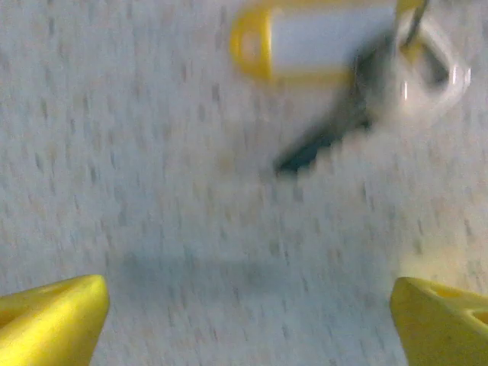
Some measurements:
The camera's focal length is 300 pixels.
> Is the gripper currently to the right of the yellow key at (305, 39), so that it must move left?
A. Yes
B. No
B
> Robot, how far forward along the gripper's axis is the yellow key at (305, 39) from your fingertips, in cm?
1.9 cm
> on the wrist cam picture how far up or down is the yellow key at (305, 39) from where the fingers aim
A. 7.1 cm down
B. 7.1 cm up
B
